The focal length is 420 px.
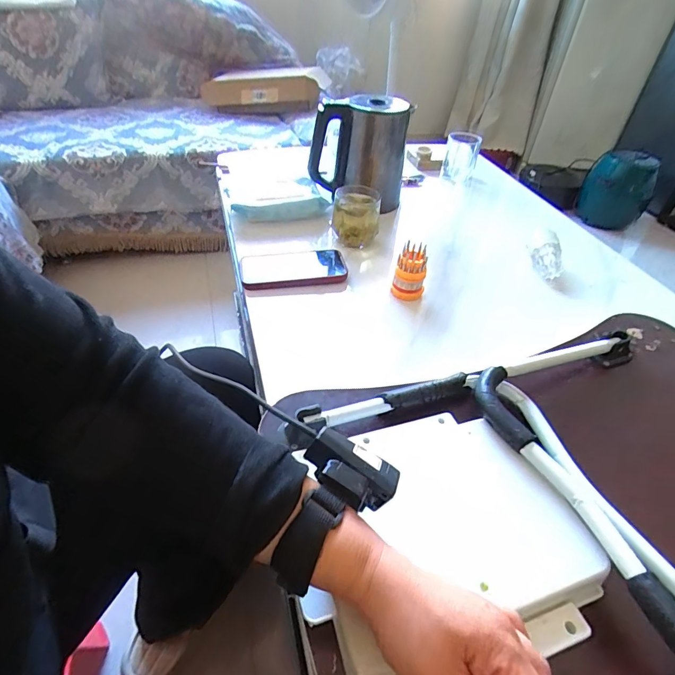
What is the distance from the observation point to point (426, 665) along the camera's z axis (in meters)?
0.23

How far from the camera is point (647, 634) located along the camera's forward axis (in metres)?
0.32

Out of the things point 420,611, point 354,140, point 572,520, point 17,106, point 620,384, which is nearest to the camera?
point 420,611

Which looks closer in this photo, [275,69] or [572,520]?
[572,520]

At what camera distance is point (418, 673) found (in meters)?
0.23

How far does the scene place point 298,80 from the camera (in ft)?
5.17

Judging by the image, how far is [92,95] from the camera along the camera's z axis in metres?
1.61

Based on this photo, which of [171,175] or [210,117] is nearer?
[171,175]

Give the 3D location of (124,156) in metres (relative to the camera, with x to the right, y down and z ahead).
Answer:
(-0.639, -0.545, 1.253)

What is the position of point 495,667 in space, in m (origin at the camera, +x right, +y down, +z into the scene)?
(0.085, 0.177, 0.224)

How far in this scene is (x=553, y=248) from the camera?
690 mm

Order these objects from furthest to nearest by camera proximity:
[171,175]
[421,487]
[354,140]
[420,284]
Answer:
[171,175] > [354,140] > [420,284] > [421,487]

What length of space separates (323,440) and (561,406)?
0.33 m

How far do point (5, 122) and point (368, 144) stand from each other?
4.671ft

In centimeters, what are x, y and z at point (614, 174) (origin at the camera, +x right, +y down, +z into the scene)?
(119.8, -70.4, 180.4)

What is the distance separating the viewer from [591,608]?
12.82 inches

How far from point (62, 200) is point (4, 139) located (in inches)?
13.01

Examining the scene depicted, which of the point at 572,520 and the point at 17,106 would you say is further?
the point at 17,106

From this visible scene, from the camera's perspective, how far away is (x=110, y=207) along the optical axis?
49.30 inches

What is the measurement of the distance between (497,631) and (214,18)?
2.19 metres

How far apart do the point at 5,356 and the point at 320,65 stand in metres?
1.93

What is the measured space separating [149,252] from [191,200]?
0.832 ft

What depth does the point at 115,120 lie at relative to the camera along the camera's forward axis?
1509 millimetres
